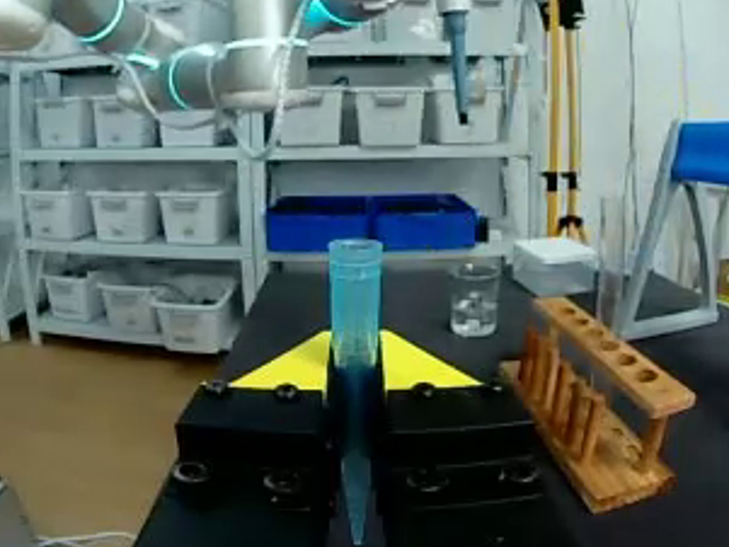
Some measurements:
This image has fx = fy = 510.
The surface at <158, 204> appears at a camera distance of 2.22 meters.
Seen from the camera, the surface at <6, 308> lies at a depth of 2.18 meters.
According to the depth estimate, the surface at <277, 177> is 2.56 meters from the camera.
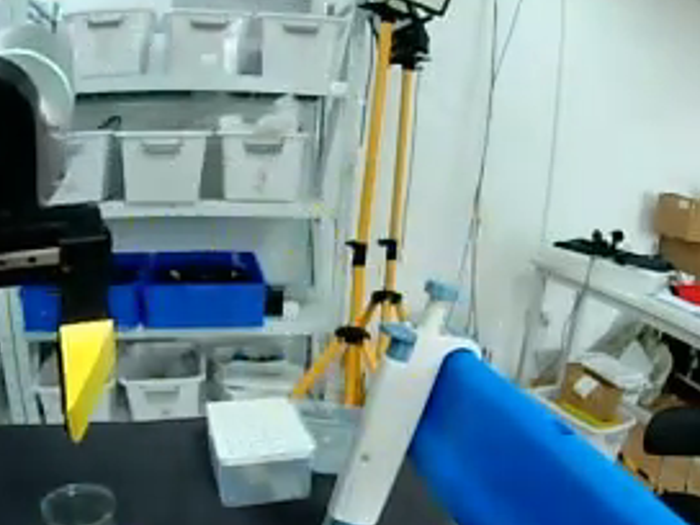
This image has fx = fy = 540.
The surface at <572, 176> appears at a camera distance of 2.78 meters.
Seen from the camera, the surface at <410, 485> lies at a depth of 0.58 meters.
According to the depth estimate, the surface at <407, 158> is 2.46 meters from the camera.
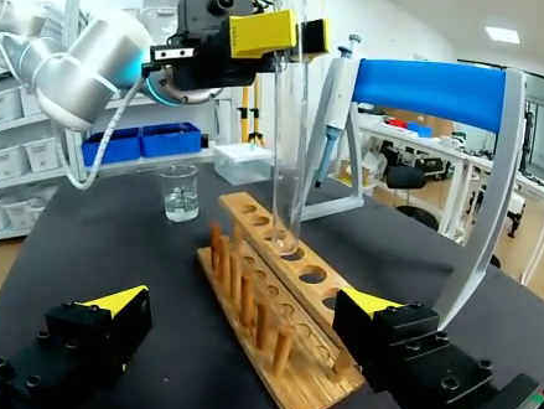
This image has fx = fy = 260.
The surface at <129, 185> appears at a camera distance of 0.56 meters.
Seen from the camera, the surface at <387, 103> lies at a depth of 0.29 meters.
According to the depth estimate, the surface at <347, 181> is 2.24 meters from the camera.
